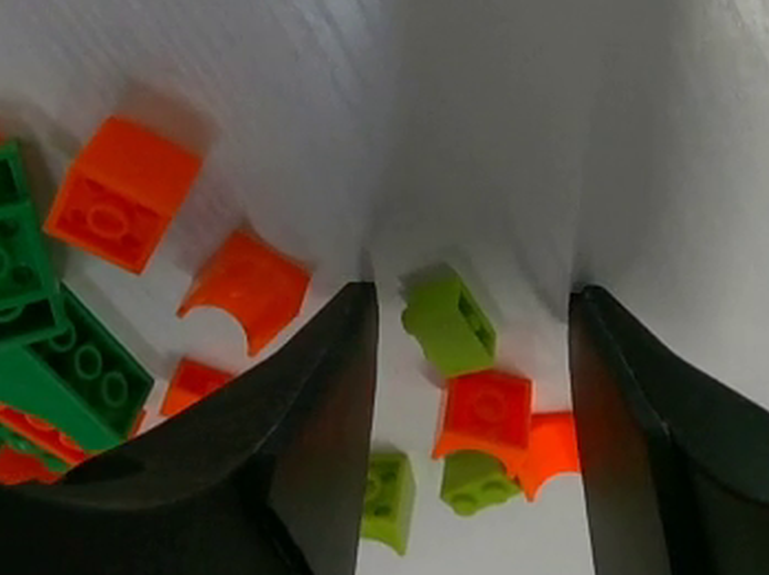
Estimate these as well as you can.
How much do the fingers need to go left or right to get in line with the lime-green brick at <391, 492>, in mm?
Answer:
17 millimetres left.
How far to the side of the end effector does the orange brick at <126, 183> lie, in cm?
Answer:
Around 4.9 centimetres left.
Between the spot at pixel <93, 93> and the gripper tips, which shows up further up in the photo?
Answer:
In the photo, the spot at pixel <93, 93> appears further up.
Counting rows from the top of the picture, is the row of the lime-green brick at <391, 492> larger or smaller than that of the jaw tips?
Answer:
The row number is larger for the lime-green brick at <391, 492>.
